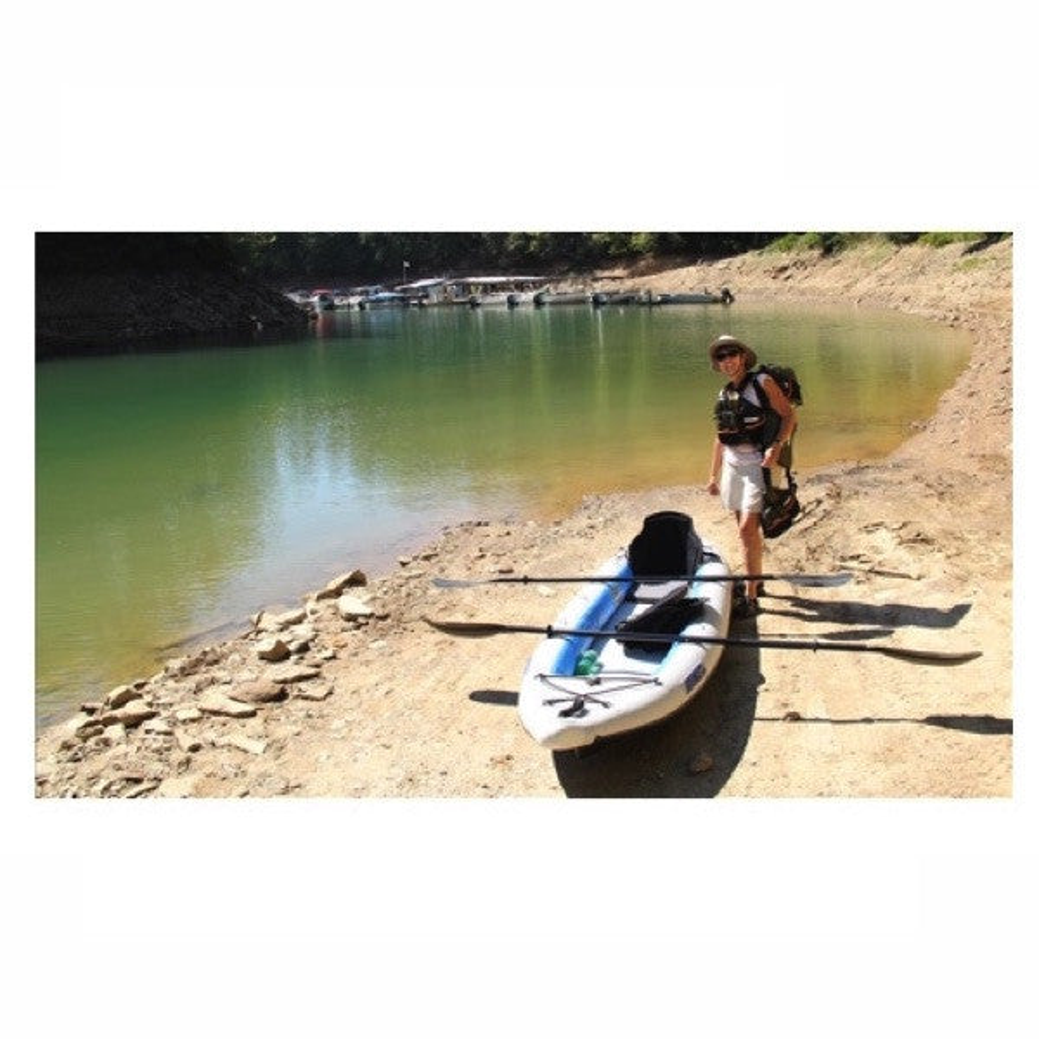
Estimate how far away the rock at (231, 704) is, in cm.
632.0
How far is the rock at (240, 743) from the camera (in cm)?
592.2
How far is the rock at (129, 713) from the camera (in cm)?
637.5
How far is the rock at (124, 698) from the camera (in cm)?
673.4
